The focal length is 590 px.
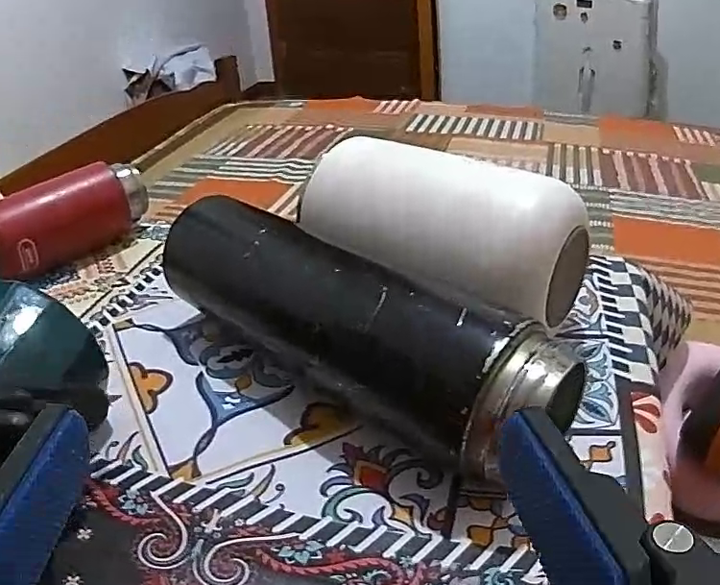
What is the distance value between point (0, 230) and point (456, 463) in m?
0.321

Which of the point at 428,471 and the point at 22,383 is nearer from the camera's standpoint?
the point at 22,383

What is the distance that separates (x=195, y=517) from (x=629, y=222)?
2.571 feet

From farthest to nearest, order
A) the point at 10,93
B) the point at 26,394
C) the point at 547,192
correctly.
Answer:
the point at 10,93, the point at 547,192, the point at 26,394

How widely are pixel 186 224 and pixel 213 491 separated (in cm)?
13.7

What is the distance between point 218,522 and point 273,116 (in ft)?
4.151

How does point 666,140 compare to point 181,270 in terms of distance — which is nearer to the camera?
point 181,270

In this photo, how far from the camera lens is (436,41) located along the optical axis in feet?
6.797

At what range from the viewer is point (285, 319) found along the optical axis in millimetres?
241

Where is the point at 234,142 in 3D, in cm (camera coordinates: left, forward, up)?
(26.3, 121.4, 31.8)

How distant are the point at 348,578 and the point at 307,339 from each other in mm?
95

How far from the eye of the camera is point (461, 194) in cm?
25.5

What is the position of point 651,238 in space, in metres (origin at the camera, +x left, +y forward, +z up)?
(-0.415, 0.768, 0.071)

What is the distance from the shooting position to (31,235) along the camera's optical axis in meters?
0.354

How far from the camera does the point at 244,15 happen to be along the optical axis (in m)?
2.752

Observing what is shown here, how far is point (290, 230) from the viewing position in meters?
0.273

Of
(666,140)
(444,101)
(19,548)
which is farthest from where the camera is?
(444,101)

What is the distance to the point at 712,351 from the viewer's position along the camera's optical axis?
1.552ft

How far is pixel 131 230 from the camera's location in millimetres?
439

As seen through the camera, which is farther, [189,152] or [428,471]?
[189,152]

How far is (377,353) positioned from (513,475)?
10.4 centimetres

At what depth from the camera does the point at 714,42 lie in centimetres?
172.2

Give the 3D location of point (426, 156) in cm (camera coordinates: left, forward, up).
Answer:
(-3.3, 28.5, 6.6)
